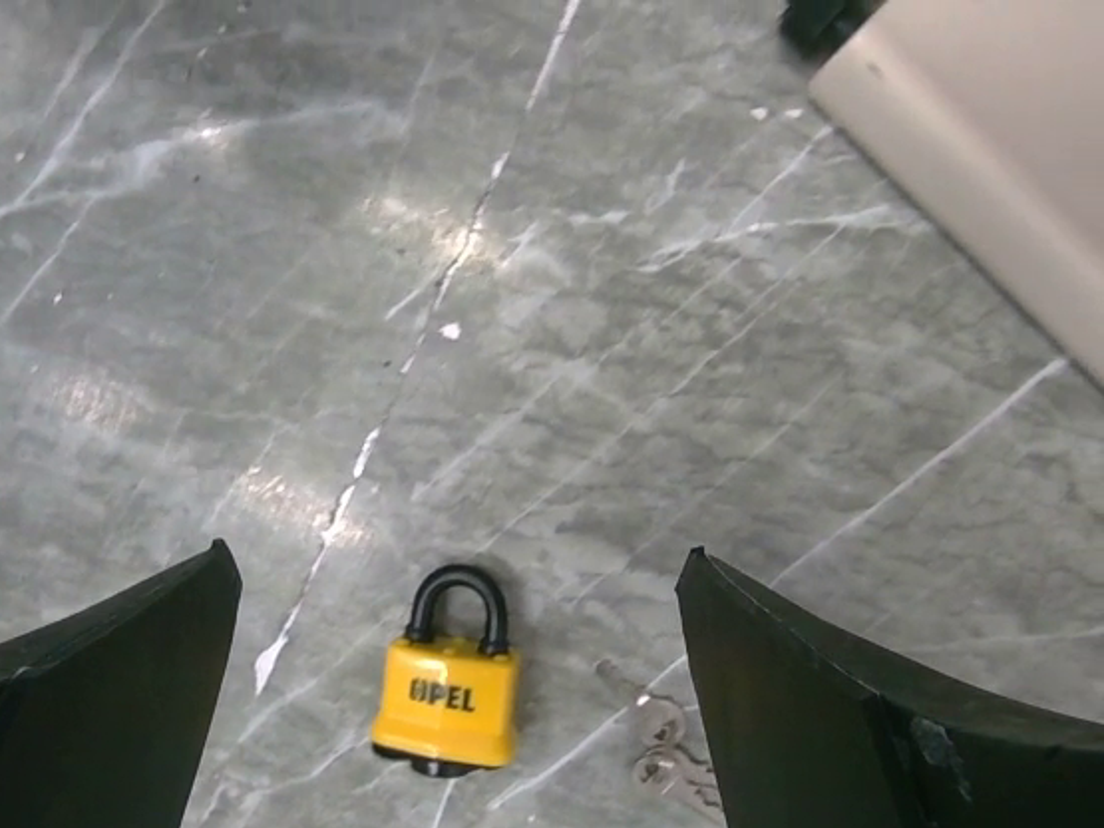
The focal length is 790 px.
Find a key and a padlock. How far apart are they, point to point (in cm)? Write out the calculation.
Key: pixel (659, 717), depth ≈ 27.8 cm
Padlock: pixel (448, 705), depth ≈ 25.6 cm
Offset in the image plane ≈ 7.5 cm
Depth offset = 27.8 - 25.6 = 2.2 cm
Straight-line distance = √(offset in the image plane² + depth offset²) = √(7.5² + 2.2²) = 7.8 cm
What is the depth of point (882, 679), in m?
0.084
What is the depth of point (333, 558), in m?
0.282
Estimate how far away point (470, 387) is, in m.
0.269
